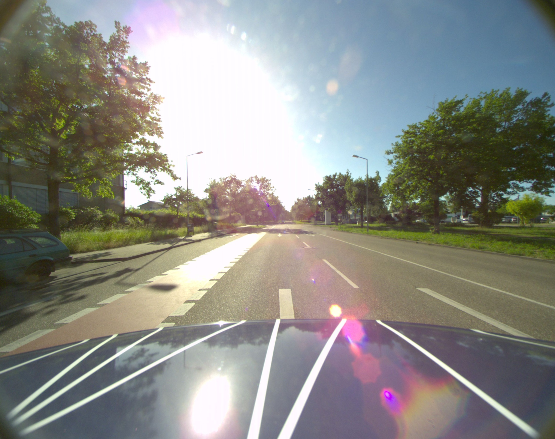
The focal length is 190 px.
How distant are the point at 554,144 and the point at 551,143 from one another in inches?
6.2

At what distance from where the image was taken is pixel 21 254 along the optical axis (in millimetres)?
5380

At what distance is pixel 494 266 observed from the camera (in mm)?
7174

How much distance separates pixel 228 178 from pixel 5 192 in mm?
34072

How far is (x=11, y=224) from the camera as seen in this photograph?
10.2 metres

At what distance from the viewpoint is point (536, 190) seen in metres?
14.3

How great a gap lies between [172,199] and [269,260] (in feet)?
59.7

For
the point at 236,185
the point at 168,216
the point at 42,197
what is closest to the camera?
the point at 42,197

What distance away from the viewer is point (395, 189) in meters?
16.1

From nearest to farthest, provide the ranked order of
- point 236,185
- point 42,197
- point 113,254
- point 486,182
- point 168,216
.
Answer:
point 113,254
point 486,182
point 42,197
point 168,216
point 236,185

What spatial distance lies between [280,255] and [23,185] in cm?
2163

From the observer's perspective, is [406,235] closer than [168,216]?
Yes

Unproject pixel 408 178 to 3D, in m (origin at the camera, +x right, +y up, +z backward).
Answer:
(8.80, 2.95, -13.26)

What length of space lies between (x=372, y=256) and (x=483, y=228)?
1953cm

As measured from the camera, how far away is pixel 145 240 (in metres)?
14.2

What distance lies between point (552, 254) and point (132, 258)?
57.9ft

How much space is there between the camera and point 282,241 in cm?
1507

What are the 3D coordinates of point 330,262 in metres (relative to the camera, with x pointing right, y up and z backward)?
(1.97, -1.54, -7.34)

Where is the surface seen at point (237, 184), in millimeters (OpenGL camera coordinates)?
(-9147, 8269, -43101)

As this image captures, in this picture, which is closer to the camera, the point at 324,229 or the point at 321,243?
the point at 321,243

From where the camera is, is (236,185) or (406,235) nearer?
(406,235)

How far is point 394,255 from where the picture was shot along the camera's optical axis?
9096 mm

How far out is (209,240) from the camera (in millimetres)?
17368
